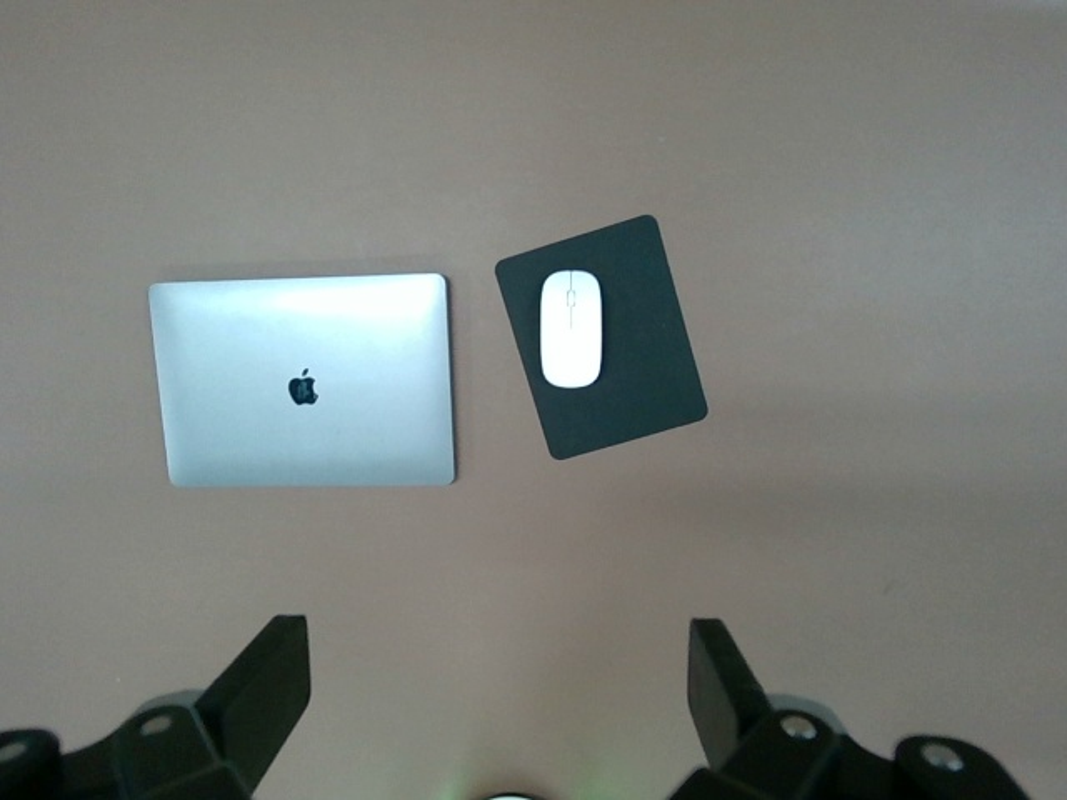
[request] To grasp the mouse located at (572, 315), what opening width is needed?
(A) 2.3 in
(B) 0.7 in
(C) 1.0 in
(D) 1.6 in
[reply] A
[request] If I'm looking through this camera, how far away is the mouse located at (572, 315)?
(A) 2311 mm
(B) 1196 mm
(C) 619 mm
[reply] C
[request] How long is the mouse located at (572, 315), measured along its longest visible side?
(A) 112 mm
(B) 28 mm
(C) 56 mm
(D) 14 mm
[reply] A
